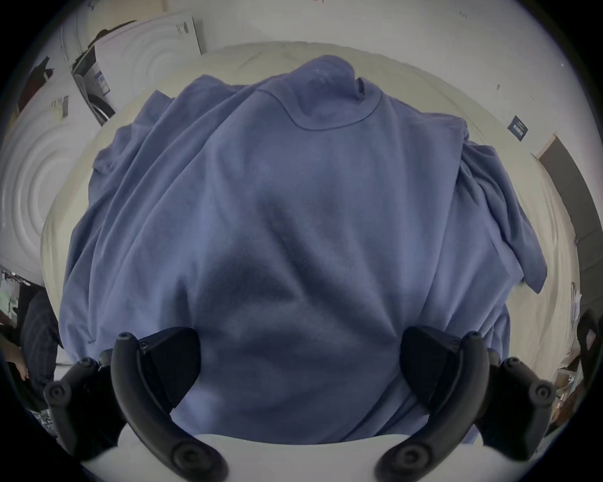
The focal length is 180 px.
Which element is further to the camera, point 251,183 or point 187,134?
point 187,134

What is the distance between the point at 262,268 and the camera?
0.087 meters

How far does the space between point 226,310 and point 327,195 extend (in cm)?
8.3

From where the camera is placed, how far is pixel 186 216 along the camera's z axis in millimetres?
96

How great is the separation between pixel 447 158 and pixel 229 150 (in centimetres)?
16.1

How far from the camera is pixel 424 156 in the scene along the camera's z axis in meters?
0.103

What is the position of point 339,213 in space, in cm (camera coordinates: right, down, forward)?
(2.1, -1.5, 9.5)

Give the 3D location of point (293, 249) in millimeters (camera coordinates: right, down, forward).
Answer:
(-4, 4, 90)

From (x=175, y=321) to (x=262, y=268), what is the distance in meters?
0.065

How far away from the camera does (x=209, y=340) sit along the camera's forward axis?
0.262 ft

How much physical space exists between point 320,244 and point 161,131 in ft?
0.673

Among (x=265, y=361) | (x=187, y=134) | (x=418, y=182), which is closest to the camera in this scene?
(x=265, y=361)

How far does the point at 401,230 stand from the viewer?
91 millimetres

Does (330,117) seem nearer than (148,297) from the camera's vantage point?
No

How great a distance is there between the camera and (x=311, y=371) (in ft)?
0.248

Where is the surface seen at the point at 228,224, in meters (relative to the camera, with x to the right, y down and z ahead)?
(-0.039, -0.009, 0.090)

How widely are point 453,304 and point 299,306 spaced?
0.303ft

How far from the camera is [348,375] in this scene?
73 millimetres

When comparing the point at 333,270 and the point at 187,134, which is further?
the point at 187,134

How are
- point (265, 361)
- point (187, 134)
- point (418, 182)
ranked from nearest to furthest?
1. point (265, 361)
2. point (418, 182)
3. point (187, 134)

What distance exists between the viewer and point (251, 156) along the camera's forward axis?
10.3 cm

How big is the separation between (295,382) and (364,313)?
51 mm

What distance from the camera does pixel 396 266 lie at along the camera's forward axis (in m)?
0.086
